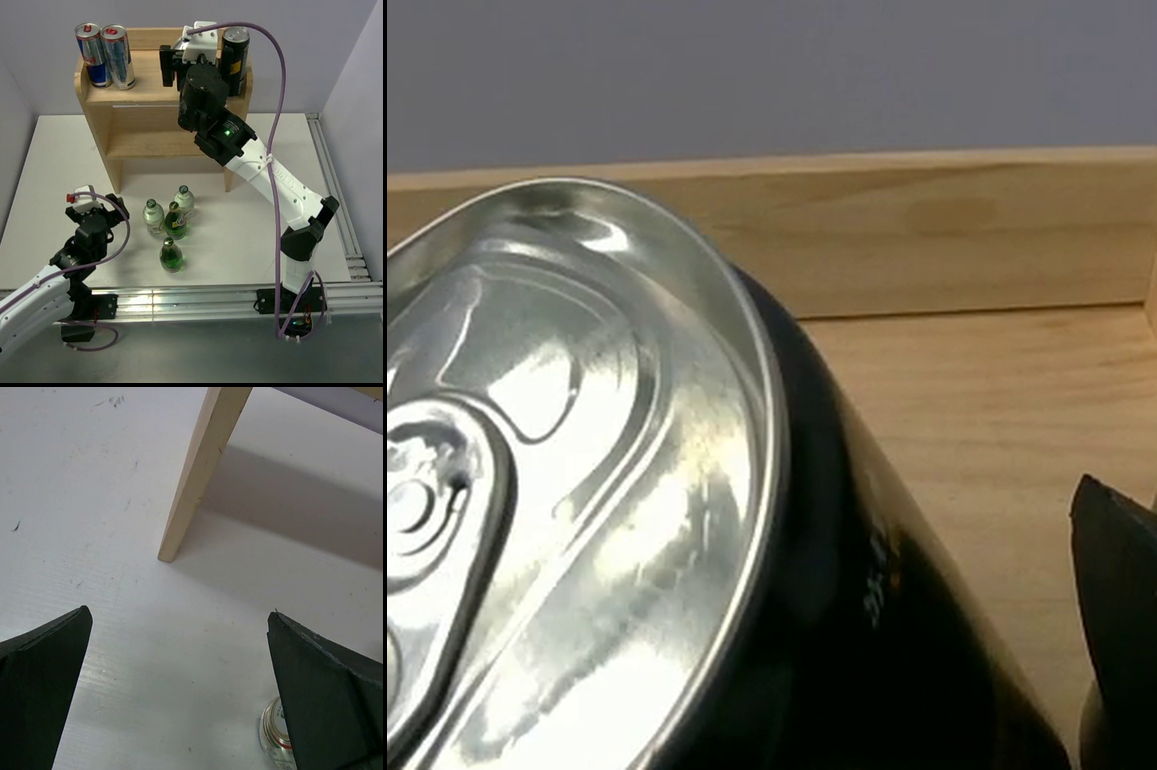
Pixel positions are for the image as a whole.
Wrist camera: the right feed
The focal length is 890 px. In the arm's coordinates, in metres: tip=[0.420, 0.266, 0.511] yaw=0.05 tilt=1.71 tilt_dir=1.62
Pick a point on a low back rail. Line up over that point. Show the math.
Low back rail: at (849, 218)
Spot straight below the gripper: (833, 710)
Error right in the picture ≈ 0.003 m
Error up in the picture ≈ 0.139 m
Picture right, in the arm's axes = (cos(yaw), sin(yaw)) = (cos(0.05), sin(0.05)) = (0.999, 0.050)
Picture up, in the arm's axes = (-sin(yaw), cos(yaw)) = (-0.050, 0.999)
Move = error right * picture right + error up * picture up = 0.003 * (0.999, 0.050) + 0.139 * (-0.050, 0.999) = (-0.004, 0.139) m
Target = tip + move = (0.420, 0.266) + (-0.004, 0.139) = (0.416, 0.405) m
Length of the move = sqrt((-0.004)^2 + 0.139^2) = 0.139 m
Lined up already (within 0.02 m)? 0.139 >= 0.02, so no
